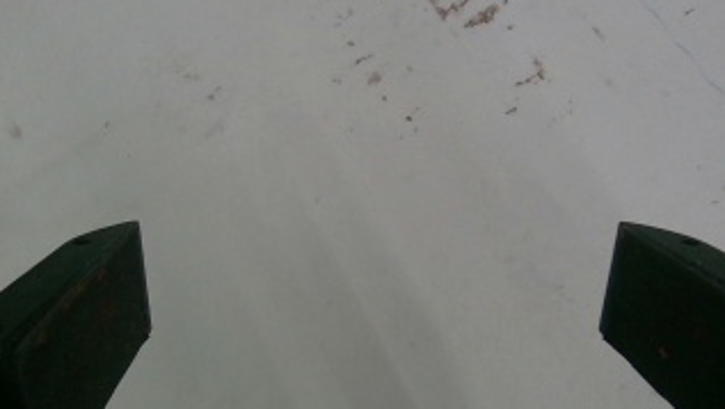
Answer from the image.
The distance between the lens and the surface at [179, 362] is 18.2 centimeters.
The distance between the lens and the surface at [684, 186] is 20.0 centimeters.
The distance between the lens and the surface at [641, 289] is 9.0 centimeters.
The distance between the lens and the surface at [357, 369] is 18.2 centimeters.
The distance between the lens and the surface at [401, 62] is 21.1 centimeters.
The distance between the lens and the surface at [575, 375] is 18.3 centimeters.
